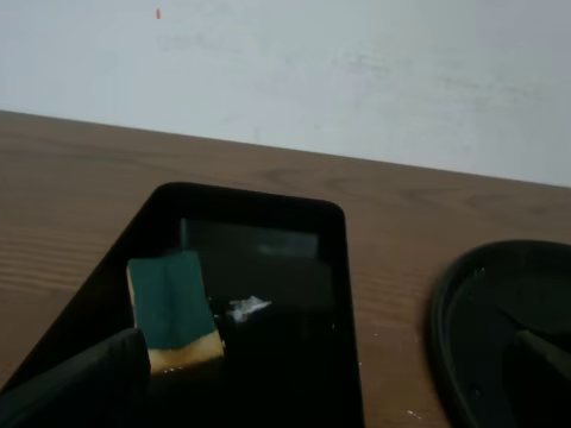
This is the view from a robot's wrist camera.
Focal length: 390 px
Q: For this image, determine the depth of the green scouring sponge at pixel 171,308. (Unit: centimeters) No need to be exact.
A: 27 cm or so.
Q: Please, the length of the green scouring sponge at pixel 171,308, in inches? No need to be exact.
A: 3 in.
